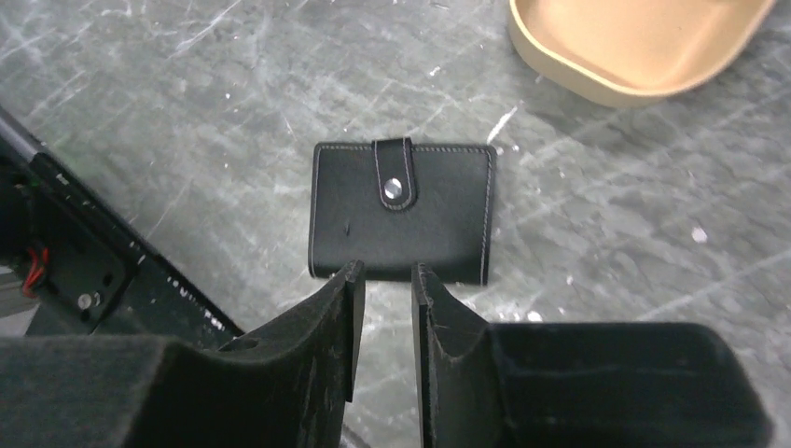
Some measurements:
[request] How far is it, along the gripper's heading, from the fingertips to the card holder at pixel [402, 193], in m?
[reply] 0.07 m
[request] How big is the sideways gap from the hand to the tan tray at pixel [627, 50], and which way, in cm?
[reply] 12 cm right
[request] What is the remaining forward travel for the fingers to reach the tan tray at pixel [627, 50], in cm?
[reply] 12 cm
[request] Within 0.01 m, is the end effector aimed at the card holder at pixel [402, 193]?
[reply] nope
